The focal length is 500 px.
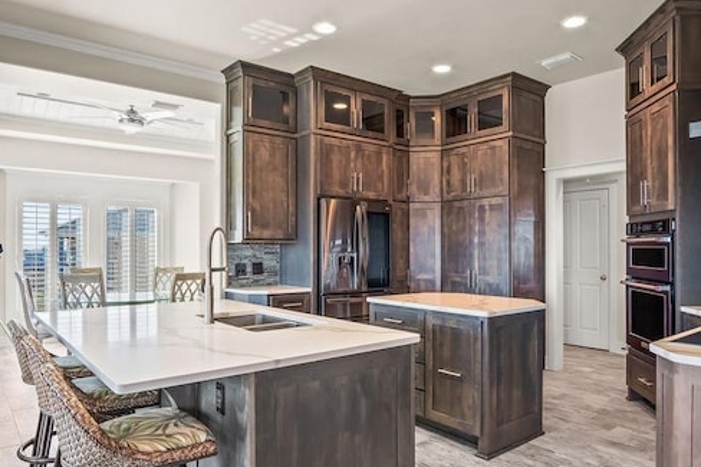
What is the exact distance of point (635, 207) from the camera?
12.5 ft

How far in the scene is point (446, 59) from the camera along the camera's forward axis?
453 centimetres

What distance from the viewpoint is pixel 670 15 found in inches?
131

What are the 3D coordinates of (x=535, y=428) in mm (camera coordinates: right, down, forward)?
(1236, 1306, 3287)

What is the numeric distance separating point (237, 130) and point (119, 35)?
121 centimetres

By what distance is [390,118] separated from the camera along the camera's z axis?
541cm

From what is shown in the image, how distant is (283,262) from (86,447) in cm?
366

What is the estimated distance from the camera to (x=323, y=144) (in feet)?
15.9

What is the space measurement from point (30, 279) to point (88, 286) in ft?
8.77

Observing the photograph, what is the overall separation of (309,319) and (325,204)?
2.32m

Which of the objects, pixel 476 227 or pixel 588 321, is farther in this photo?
pixel 588 321

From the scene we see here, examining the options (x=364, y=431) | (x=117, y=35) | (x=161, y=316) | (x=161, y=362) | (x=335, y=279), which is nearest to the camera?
(x=161, y=362)

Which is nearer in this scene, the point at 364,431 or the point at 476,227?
the point at 364,431

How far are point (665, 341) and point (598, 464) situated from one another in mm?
1313

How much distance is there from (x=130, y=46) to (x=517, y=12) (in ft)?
10.3

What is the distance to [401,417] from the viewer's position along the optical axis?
2132mm

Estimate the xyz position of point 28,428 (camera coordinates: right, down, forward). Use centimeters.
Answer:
(-231, 140, 375)

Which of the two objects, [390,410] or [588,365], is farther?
[588,365]

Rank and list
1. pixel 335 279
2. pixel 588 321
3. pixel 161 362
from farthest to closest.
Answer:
pixel 588 321 → pixel 335 279 → pixel 161 362

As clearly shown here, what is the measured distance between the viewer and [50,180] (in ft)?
24.4

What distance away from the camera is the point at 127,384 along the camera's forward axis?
1457 millimetres

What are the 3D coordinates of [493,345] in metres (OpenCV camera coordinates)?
(0.86, 0.67, 2.98)

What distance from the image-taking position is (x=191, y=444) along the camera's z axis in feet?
5.55
